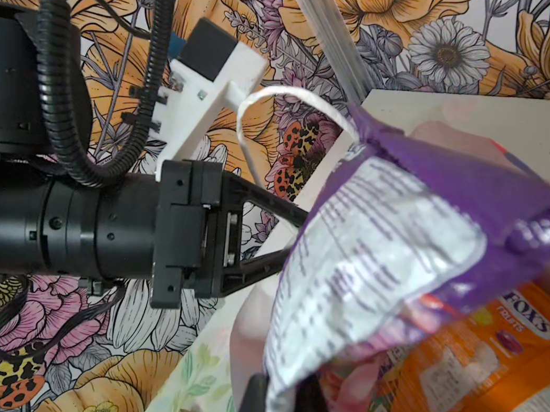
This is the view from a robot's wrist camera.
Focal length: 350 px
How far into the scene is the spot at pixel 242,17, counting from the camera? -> 54.4 cm.
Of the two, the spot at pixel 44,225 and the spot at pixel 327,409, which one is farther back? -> The spot at pixel 44,225.
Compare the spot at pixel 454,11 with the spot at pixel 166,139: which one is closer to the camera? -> The spot at pixel 166,139.
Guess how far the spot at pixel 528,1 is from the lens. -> 40.2 cm.
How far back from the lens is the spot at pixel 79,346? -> 53.3 cm.
